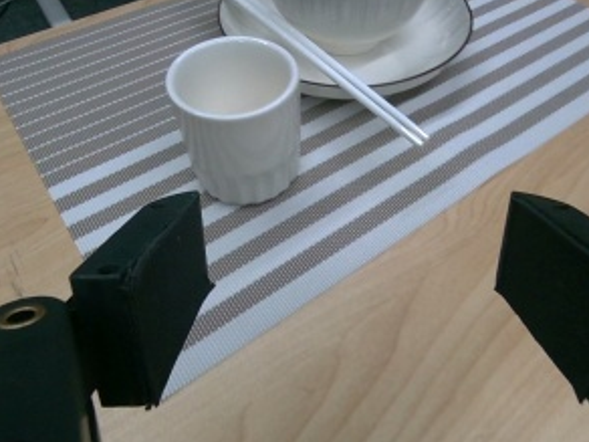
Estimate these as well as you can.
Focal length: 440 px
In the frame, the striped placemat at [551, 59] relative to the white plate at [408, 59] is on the right.
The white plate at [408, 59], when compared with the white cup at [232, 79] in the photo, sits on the right.
